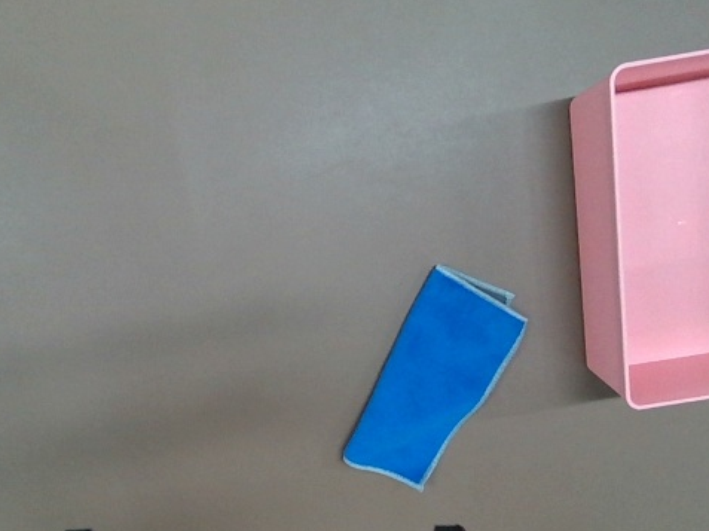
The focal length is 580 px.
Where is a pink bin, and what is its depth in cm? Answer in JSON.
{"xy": [677, 131], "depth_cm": 59.8}
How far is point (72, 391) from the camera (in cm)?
66.4
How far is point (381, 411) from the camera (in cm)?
65.4
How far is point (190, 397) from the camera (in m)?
0.664
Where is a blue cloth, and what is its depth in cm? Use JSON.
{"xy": [461, 332], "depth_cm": 63.8}
